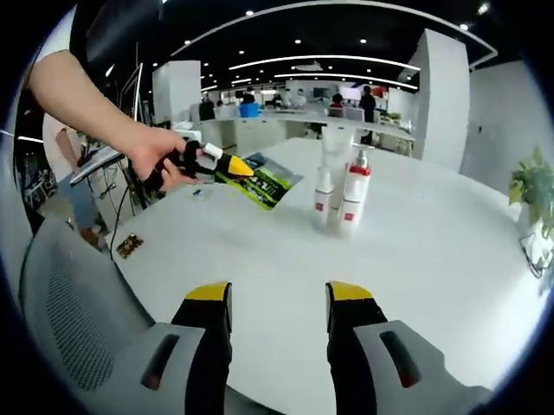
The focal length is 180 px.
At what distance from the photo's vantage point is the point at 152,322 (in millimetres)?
172

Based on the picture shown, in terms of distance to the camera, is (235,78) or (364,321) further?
(235,78)

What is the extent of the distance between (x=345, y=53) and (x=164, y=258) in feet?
17.587

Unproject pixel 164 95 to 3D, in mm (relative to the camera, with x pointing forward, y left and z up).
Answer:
(3312, 2860, 2710)

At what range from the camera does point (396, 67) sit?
3318 mm

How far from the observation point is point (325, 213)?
322mm

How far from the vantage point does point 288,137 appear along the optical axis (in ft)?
9.777

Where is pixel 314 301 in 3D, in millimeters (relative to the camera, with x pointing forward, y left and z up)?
(219, -49, -132)

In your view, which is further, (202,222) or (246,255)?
(202,222)

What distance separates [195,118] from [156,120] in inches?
62.19

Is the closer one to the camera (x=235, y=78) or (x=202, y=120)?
(x=202, y=120)

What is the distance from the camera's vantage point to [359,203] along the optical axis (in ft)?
0.919

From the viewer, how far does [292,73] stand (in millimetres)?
4836

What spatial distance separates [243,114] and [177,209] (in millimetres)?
2953

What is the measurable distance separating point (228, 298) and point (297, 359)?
147 mm

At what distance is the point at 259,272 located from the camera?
0.871 feet

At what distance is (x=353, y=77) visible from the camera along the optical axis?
4.366 metres

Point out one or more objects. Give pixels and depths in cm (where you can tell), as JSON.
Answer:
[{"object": "small white bottle", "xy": [323, 198], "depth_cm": 31.0}, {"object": "green printed sheet", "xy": [267, 178], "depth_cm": 31.6}, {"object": "clear tall container", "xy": [336, 147]}, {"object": "taller pump bottle", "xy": [353, 192], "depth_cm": 27.3}]
